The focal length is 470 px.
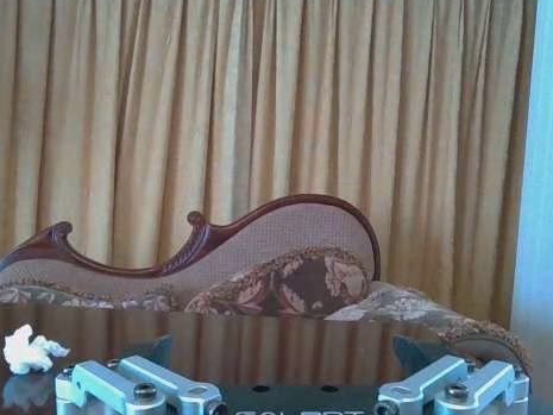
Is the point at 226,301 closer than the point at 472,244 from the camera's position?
Yes

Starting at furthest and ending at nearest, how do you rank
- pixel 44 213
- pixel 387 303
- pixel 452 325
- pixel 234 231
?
pixel 44 213 → pixel 234 231 → pixel 387 303 → pixel 452 325

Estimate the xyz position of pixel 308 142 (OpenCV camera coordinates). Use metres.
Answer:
(0.176, -0.360, 2.618)

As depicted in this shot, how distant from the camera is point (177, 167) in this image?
253.7cm

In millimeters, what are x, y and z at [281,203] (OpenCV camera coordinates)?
(20, -14, 2035)

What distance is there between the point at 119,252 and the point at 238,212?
2.250 ft

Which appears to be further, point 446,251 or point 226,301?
point 446,251

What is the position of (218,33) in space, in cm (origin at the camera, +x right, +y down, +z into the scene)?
(-31.3, -92.7, 253.7)

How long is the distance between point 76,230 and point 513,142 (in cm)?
248.5

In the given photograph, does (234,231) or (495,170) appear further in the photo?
(495,170)

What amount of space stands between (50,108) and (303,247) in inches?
62.01

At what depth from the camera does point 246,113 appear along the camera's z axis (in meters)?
2.543

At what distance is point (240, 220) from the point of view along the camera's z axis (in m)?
2.043

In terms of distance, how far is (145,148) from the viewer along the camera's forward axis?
98.79 inches

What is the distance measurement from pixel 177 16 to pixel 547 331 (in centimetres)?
234.8

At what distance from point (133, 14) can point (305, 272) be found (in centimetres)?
169.9

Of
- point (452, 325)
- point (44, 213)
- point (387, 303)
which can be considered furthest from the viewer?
point (44, 213)

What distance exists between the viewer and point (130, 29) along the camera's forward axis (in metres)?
2.481

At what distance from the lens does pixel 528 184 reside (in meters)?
2.221

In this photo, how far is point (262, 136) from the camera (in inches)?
102.02

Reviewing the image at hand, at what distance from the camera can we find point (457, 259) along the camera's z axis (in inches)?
104.03

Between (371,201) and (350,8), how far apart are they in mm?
1070

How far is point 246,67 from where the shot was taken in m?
2.542
